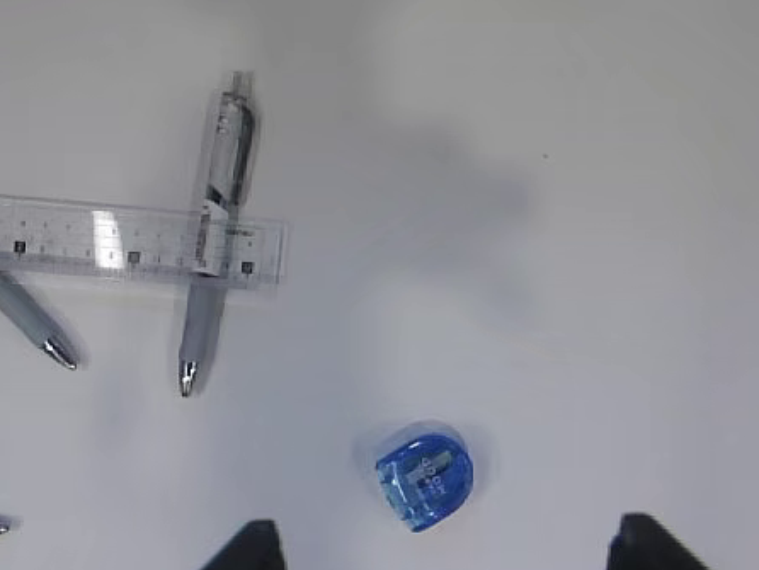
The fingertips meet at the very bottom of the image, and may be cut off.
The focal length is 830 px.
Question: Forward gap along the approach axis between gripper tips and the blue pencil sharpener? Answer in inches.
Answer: about 8.3in

